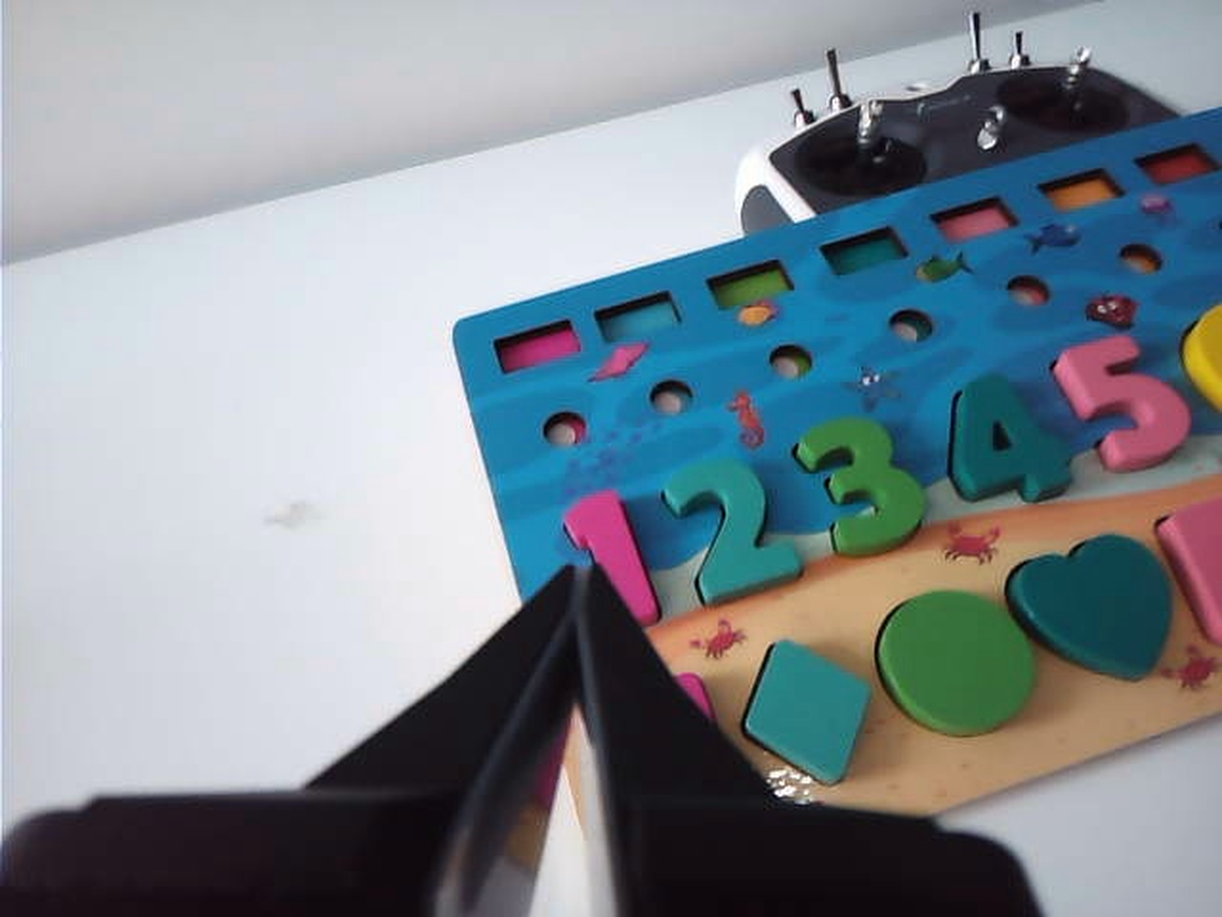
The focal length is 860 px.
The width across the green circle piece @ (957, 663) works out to 35 mm.
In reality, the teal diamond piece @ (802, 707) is 25 mm wide.
